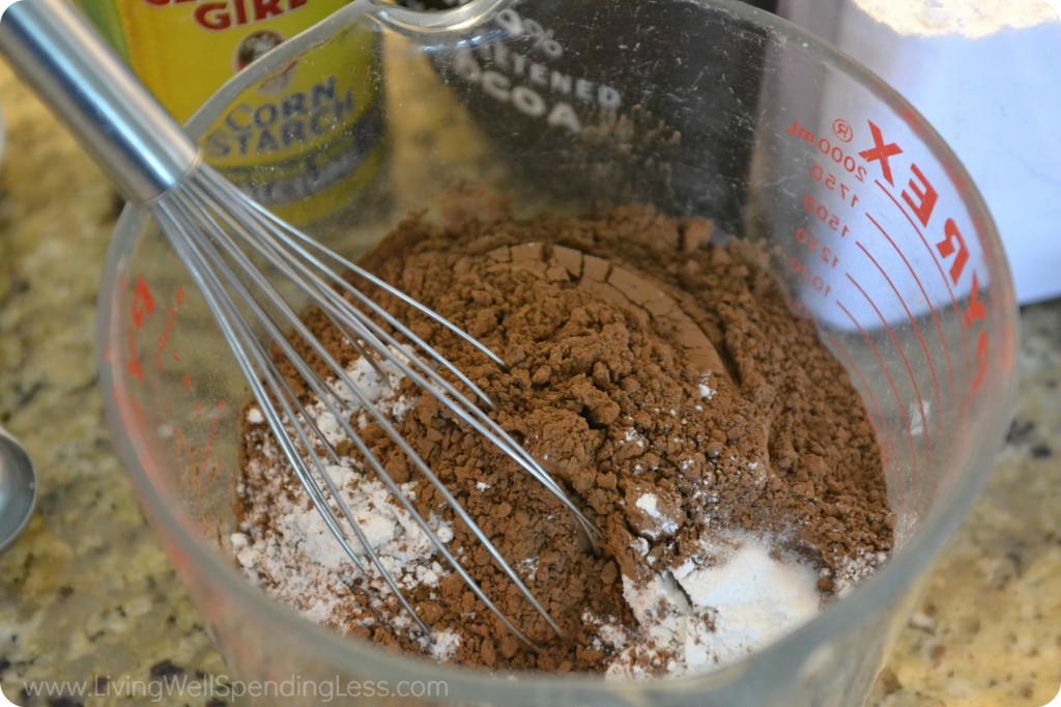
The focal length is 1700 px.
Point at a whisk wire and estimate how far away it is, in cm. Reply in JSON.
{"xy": [337, 414], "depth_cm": 34.6}
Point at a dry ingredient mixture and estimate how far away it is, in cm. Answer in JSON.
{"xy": [620, 439], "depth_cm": 36.6}
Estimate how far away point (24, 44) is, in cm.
30.1
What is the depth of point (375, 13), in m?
0.397
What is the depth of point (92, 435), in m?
0.430
